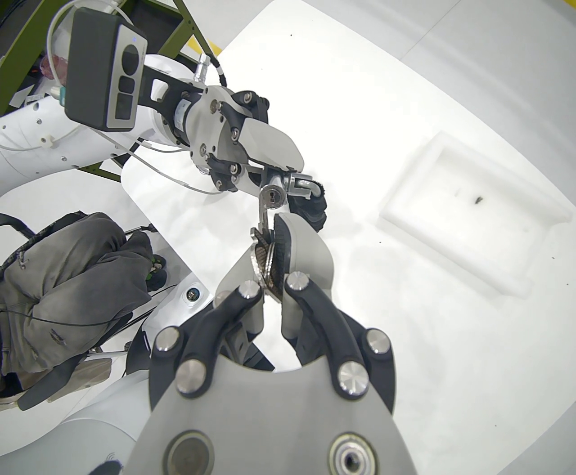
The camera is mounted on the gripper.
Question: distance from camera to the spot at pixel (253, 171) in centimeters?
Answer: 18.4 centimeters

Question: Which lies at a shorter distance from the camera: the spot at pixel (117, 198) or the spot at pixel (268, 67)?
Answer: the spot at pixel (268, 67)

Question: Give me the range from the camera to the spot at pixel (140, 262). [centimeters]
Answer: 71.1 centimeters

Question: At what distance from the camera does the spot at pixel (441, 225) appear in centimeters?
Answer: 36.3 centimeters

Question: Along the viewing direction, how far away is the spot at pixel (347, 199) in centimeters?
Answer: 40.4 centimeters

